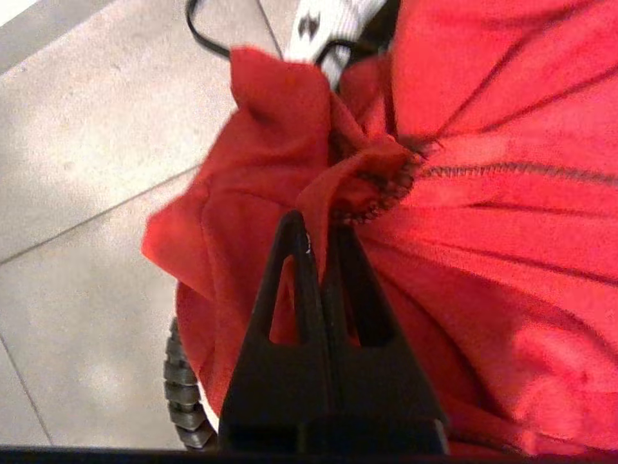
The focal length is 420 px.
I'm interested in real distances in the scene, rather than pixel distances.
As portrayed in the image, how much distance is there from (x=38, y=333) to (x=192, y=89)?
0.47m

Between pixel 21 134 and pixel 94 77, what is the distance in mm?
153

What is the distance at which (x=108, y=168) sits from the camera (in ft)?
1.99

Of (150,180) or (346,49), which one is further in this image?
(150,180)

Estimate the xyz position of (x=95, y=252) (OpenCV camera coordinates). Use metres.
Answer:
(-0.332, 0.031, 0.618)

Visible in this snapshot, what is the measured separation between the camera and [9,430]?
668mm

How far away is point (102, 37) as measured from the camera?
23.53 inches

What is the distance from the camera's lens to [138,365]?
63.7cm

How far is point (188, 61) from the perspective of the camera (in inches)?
23.06

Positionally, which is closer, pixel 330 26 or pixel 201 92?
pixel 330 26

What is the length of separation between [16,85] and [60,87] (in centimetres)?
7.8

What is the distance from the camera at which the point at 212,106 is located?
58.6cm

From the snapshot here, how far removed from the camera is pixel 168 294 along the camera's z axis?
2.007 ft

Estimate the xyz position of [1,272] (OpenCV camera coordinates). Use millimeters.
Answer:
(-505, 66, 636)

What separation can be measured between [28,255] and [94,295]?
132 millimetres

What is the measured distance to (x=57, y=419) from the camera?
0.66 meters

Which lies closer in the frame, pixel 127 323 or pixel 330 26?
pixel 330 26

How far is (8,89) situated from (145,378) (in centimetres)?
50.7

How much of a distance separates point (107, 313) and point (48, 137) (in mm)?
290

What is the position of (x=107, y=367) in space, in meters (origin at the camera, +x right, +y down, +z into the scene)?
(-0.327, 0.220, 0.642)

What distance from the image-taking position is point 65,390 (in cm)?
65.1
